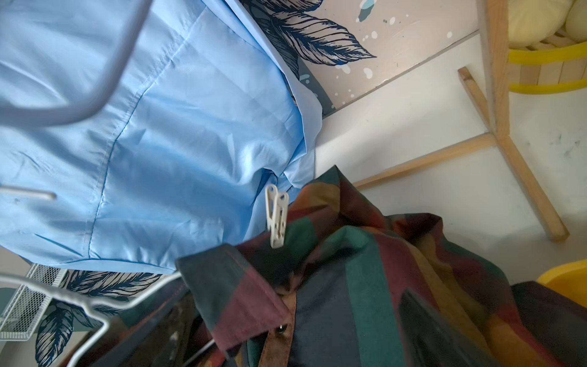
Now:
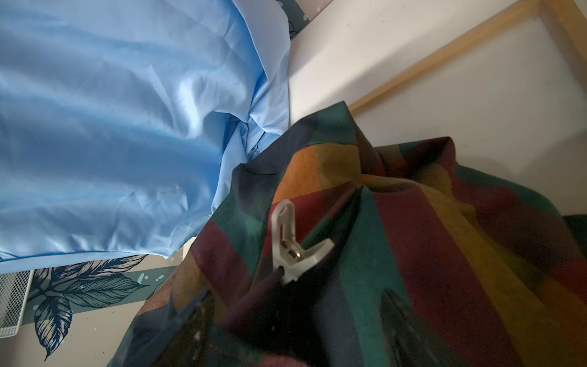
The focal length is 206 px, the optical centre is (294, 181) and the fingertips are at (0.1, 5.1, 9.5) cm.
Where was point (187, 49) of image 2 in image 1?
[259, 128]
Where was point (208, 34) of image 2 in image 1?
[275, 120]
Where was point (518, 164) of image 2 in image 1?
[487, 244]
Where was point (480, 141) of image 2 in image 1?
[460, 222]
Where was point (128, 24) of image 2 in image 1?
[230, 110]
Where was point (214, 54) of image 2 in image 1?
[275, 132]
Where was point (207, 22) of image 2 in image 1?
[276, 113]
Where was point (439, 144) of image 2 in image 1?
[431, 220]
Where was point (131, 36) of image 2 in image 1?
[229, 117]
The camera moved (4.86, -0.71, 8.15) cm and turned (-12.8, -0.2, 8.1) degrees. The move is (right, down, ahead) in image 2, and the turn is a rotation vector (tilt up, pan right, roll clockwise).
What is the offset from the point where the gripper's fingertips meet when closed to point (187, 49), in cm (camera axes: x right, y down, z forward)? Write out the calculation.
In image 1: (259, 128)
Lens distortion: small
With the camera's turn undone = (259, 128) rotated by (12.8, 0.2, -8.1) degrees = (246, 81)
Disparity in x = 246 - 187 = 59 px
Pixels from centre = 246 - 294 = -48 px
Depth = (focal length · move right - pixels from centre · move ahead) / disparity = (206 · 4.86 - (-48) · 8.15) / 59 = (1001.16 - (-391.2)) / 59 = 1392.36 / 59 = 23.6 cm
Right of the camera ≈ -12.3 cm
Down from the camera ≈ -14.1 cm
Offset = (right, down, depth) - fingertips = (-12.3, -14.1, 23.6) - (0.1, 5.1, 9.5) = (-12.4, -19.2, 14.1) cm
Would closing now pinch that exact spot? no
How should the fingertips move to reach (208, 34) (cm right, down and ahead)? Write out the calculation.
In image 1: (275, 120)
Lens distortion: small
With the camera's turn undone = (275, 120) rotated by (12.8, 0.2, -8.1) degrees = (261, 69)
Disparity in x = 261 - 208 = 53 px
Pixels from centre = 261 - 294 = -33 px
Depth = (focal length · move right - pixels from centre · move ahead) / disparity = (206 · 4.86 - (-33) · 8.15) / 53 = (1001.16 - (-268.95)) / 53 = 1270.11 / 53 = 24.0 cm
Right of the camera ≈ -10.1 cm
Down from the camera ≈ -16.0 cm
Offset = (right, down, depth) - fingertips = (-10.1, -16.0, 24.0) - (0.1, 5.1, 9.5) = (-10.2, -21.1, 14.5) cm
Would closing now pinch that exact spot? no
